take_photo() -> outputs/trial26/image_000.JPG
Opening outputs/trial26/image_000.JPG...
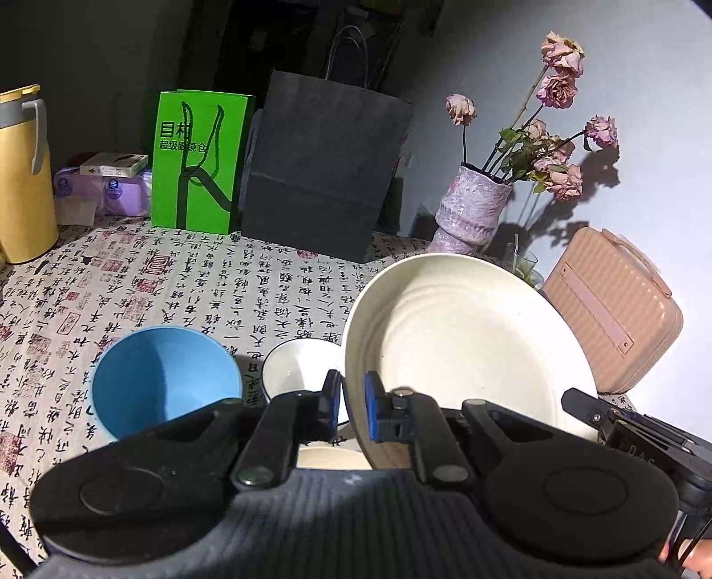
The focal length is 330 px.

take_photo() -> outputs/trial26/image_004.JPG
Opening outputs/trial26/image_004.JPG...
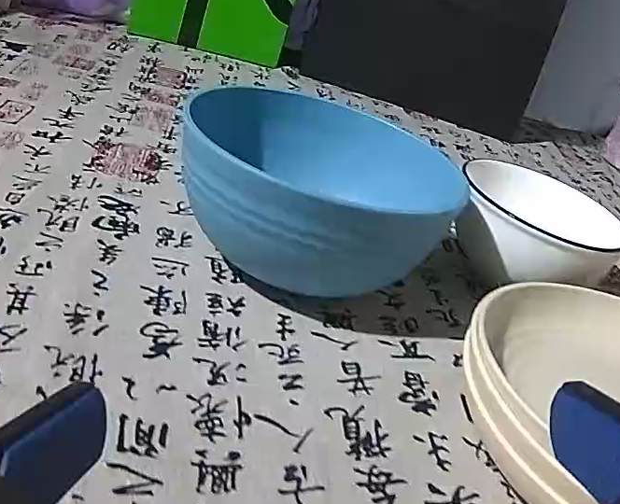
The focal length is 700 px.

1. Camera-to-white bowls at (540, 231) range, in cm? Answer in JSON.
{"answer_cm": 37.6}
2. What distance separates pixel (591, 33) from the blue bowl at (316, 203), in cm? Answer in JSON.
{"answer_cm": 173.7}
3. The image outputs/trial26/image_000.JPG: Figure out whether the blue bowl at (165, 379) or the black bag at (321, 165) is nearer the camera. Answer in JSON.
{"answer": "blue bowl"}
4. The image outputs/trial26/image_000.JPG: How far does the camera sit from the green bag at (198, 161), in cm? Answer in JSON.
{"answer_cm": 54.3}
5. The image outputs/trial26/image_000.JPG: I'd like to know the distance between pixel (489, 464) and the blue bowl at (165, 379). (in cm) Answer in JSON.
{"answer_cm": 36.8}
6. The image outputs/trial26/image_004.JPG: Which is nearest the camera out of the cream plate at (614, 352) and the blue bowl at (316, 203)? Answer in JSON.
{"answer": "blue bowl"}
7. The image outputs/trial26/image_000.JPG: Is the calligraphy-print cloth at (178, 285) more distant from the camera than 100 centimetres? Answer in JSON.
{"answer": false}
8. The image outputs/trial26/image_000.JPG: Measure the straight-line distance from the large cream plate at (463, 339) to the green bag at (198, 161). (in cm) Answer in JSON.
{"answer_cm": 56.7}
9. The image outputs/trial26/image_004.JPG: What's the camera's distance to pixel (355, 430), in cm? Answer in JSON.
{"answer_cm": 28.1}
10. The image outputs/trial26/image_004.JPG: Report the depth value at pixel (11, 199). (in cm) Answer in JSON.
{"answer_cm": 35.4}
